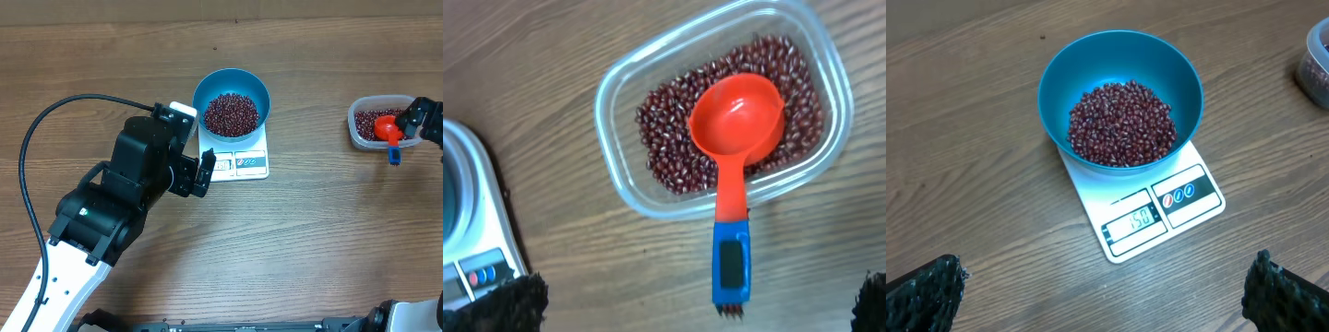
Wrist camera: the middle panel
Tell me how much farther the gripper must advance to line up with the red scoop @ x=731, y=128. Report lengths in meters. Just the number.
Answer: 0.157
